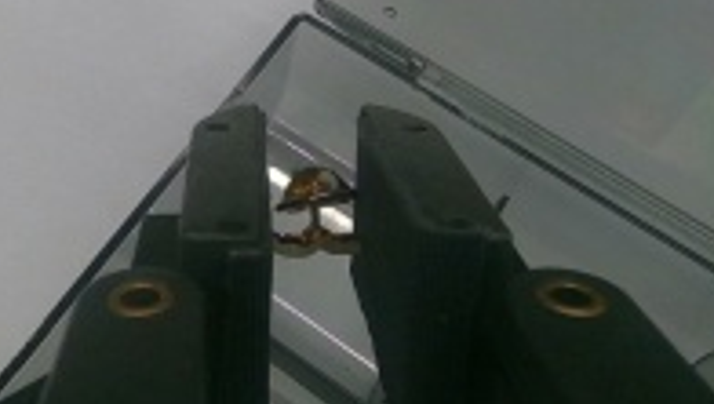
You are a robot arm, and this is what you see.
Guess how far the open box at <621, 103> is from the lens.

About 9.3in from the camera.

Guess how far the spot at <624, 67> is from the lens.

About 9.5in from the camera.

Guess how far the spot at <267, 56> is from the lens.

About 6.7in from the camera.

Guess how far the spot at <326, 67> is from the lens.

About 7.4in from the camera.

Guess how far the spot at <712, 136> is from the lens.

About 9.3in from the camera.

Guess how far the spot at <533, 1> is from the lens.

About 9.6in from the camera.

